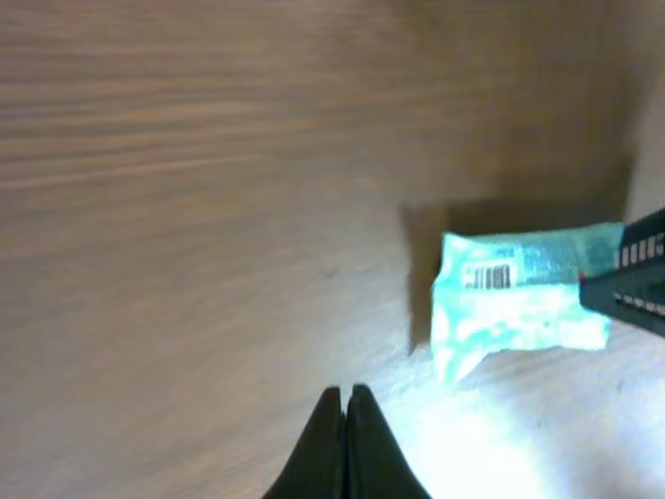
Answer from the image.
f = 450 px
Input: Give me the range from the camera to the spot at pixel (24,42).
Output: Around 16.0 cm
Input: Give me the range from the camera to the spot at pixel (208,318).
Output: Around 20.9 cm
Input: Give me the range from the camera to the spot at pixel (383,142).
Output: Around 22.0 cm
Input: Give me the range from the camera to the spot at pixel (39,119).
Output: Around 16.7 cm
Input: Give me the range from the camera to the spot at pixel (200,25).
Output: Around 17.9 cm
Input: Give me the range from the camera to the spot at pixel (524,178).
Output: Around 25.9 cm
